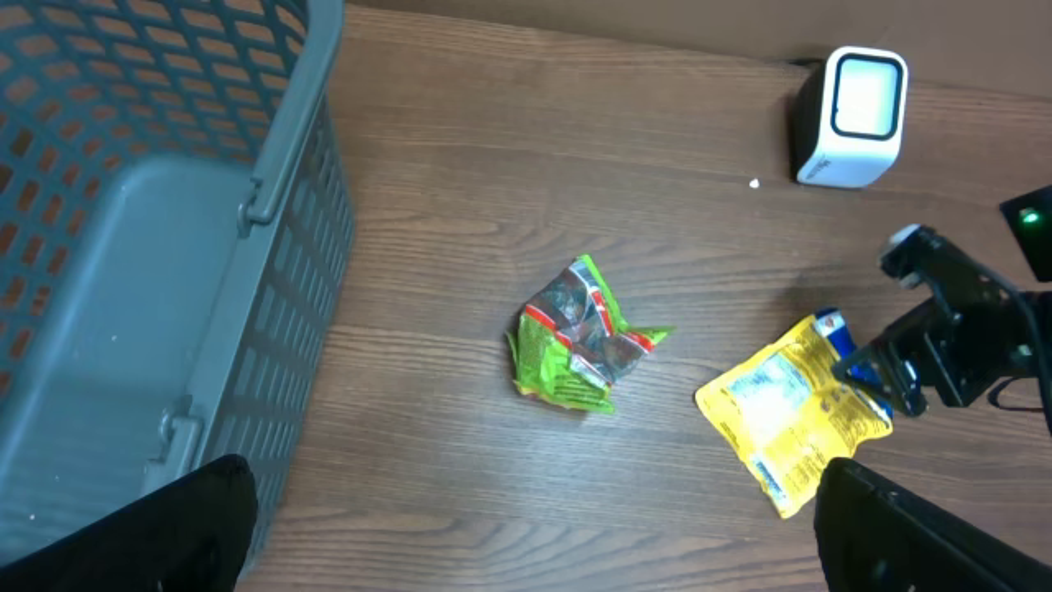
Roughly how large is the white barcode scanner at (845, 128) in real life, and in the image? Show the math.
Physical span ≈ 14.1 cm
Endpoints: (840, 186), (854, 47)
Apparent span = √((854 - 840)² + (186 - 47)²) = 140 px
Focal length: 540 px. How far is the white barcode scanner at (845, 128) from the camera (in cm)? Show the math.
Depth = focal length · physical span / apparent span = 540 · 14.1 / 140 = 54.4 cm
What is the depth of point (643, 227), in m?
0.57
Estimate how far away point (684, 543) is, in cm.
48.3
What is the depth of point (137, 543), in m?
0.07
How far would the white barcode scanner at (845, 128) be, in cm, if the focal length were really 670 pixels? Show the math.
Depth = focal length · physical span / apparent span = 670 · 14.1 / 140 = 67.5 cm
